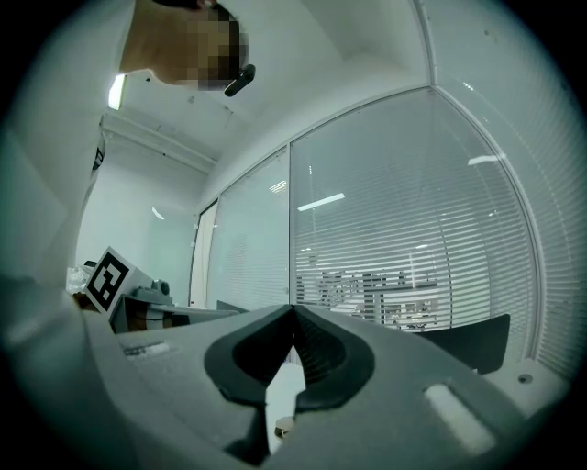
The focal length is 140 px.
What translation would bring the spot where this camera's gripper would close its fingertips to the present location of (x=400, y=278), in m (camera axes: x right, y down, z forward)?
(0.438, 0.120, 0.363)

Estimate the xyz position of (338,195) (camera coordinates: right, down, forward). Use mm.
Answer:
(246, -220, 727)

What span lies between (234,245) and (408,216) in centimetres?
130.3

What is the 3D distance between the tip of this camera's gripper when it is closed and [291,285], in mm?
709

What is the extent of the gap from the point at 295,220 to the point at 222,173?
1.800 m

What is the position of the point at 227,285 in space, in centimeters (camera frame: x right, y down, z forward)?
(-60.9, 46.0, 116.4)

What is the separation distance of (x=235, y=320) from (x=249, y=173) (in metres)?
1.577

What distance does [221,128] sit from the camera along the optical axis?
1.912 m

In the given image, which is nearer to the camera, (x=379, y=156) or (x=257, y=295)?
(x=379, y=156)

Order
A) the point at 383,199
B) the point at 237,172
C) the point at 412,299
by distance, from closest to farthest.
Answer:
the point at 412,299 < the point at 383,199 < the point at 237,172

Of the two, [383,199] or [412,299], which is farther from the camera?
[383,199]

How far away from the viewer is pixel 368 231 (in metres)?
0.597

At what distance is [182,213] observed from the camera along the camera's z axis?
2.120m

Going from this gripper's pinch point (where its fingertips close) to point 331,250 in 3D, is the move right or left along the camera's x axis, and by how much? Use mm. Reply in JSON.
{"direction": "right", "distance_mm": 196}

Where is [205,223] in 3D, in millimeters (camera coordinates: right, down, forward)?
(-1440, -202, 2036)

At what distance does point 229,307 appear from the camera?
1036mm

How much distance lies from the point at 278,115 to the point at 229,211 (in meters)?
1.342

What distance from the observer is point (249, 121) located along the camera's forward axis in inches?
72.66

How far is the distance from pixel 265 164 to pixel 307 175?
59.9 centimetres

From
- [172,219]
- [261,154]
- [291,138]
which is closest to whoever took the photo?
[291,138]

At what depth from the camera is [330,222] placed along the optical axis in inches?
28.52

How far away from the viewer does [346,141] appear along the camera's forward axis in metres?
0.770

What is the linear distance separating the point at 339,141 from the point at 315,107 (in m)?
0.636

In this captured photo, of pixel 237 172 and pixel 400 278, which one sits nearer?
pixel 400 278

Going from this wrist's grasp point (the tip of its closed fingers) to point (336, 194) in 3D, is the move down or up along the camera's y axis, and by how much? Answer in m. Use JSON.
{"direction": "up", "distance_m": 0.287}

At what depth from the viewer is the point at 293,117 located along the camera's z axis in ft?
3.894

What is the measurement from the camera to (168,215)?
6.278 ft
